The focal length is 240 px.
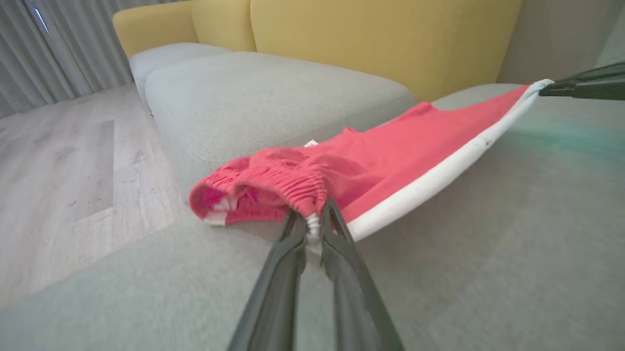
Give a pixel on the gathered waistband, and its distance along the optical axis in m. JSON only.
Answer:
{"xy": [274, 180], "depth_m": 0.121}

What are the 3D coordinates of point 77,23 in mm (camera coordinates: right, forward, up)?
(-2295, 2174, 1600)

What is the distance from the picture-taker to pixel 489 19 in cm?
53.1

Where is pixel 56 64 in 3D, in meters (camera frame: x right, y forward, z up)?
(-2.533, 2.207, 1.213)

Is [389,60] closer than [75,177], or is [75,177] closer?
[389,60]

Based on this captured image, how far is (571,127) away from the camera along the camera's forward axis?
0.277 meters

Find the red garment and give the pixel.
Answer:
(400, 156)

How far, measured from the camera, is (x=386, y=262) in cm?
15.4

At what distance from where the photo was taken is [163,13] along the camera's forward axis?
189.3cm

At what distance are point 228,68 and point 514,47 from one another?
0.882m

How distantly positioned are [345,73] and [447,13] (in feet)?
0.881

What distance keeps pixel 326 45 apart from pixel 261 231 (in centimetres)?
85.5

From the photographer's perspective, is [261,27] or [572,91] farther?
[261,27]

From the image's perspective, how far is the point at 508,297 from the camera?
0.418 ft

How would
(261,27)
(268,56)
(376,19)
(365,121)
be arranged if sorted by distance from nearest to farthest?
(365,121), (376,19), (268,56), (261,27)

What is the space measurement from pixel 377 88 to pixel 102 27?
3.182 m

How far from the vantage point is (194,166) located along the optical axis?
411 millimetres

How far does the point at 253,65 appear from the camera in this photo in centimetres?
80.9

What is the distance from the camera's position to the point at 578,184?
0.192 meters
